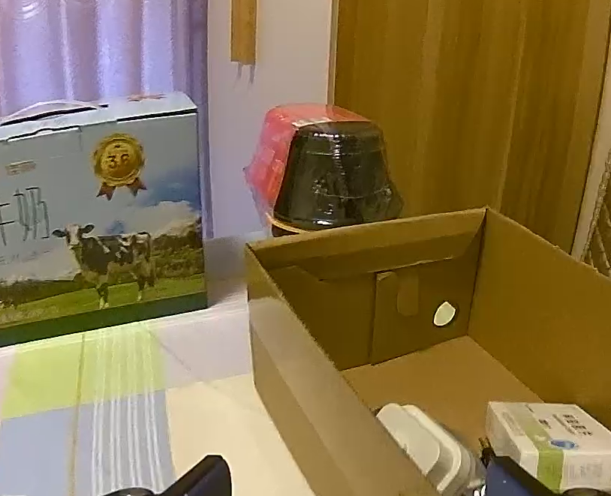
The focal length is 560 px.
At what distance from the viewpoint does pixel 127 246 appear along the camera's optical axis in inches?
19.97

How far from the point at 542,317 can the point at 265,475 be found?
9.73 inches

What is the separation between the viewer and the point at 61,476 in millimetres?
355

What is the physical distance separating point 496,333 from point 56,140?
0.42 meters

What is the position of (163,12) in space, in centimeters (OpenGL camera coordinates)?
(-36.3, 60.0, -129.8)

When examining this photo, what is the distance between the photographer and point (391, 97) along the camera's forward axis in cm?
73.6

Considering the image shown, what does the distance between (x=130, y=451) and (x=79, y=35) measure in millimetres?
1203

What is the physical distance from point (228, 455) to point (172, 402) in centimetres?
7.9

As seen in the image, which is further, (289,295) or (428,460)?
(289,295)

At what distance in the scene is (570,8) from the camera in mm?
779

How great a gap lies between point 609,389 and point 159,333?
1.308ft

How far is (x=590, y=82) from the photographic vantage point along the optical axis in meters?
0.85

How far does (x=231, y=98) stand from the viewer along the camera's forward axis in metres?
1.18

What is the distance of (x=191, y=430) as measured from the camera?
404 mm

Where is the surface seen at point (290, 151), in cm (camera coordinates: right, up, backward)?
(-1.5, 9.1, -52.3)

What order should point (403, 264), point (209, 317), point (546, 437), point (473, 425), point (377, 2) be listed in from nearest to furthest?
point (546, 437)
point (473, 425)
point (403, 264)
point (209, 317)
point (377, 2)

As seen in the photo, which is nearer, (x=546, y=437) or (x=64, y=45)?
(x=546, y=437)

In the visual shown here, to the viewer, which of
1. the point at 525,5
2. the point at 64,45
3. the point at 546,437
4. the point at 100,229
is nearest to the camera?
the point at 546,437

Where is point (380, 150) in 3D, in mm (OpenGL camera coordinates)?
(70, 93, -524)

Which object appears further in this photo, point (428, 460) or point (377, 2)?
point (377, 2)

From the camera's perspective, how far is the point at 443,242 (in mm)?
451

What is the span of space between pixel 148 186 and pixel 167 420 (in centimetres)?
20.7

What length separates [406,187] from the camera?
31.61 inches
